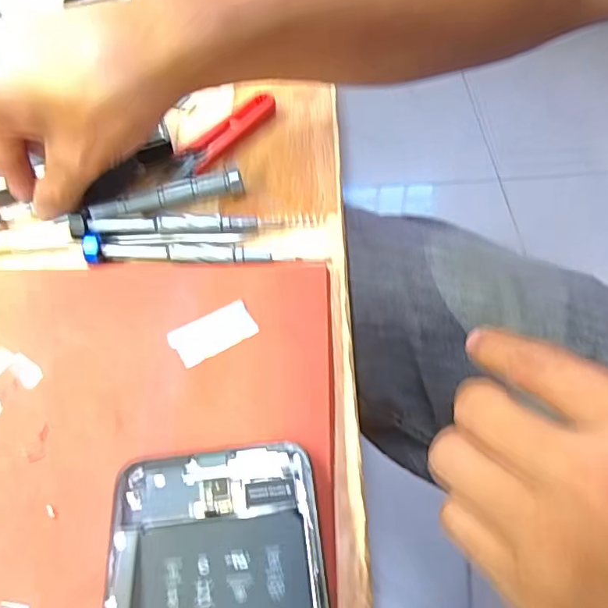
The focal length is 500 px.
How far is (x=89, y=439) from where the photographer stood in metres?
0.206

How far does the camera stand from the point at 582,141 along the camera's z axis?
1.268 m

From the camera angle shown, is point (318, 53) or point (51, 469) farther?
point (318, 53)

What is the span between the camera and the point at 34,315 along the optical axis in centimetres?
24.6

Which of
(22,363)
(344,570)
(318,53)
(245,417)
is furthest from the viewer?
(318,53)

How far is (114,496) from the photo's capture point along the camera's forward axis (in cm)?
19.1

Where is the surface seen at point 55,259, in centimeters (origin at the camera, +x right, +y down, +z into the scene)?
(-13.6, -2.4, 27.3)

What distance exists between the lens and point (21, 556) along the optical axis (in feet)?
0.599

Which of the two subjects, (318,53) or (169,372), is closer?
(169,372)

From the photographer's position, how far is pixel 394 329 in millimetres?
347

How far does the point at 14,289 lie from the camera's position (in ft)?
0.839

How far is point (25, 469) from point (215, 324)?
10.1cm

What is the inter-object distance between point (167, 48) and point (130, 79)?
2.1 cm

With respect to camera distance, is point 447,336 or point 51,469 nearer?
point 51,469

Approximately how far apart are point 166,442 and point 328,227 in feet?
0.484

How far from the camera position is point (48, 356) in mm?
232

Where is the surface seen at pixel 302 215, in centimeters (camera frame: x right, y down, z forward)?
(-0.1, -5.1, 29.2)

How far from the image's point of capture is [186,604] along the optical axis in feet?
0.548

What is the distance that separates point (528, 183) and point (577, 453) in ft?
4.322

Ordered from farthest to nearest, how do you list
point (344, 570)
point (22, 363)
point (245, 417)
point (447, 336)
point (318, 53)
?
point (447, 336) > point (318, 53) > point (22, 363) > point (245, 417) > point (344, 570)

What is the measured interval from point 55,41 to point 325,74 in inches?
5.26

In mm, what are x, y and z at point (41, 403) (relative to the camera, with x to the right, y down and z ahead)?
(-116, 44, 218)

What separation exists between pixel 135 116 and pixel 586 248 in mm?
1371
